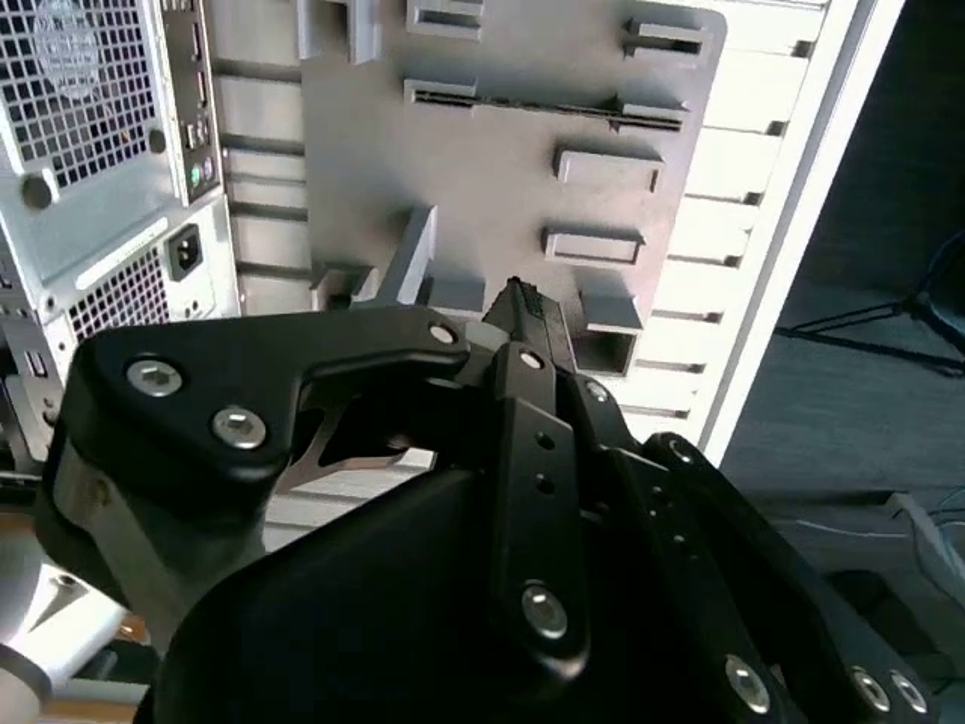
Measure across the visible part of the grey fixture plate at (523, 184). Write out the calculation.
Physical size ≈ 21.7 cm
Edges: (303, 82), (683, 185)
Size in pixels = √((683 − 303)² + (185 − 82)²) = 394 px
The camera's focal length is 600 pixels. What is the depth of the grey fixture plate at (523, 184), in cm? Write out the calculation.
Distance = focal length × physical size / size in pixels = 600 × 21.7 / 394 = 33.0 cm
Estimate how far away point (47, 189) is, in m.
0.207
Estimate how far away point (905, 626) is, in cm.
165.0
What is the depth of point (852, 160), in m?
1.137
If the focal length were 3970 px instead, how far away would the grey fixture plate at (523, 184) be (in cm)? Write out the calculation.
Distance = focal length × physical size / size in pixels = 3970 × 21.7 / 394 = 218.7 cm
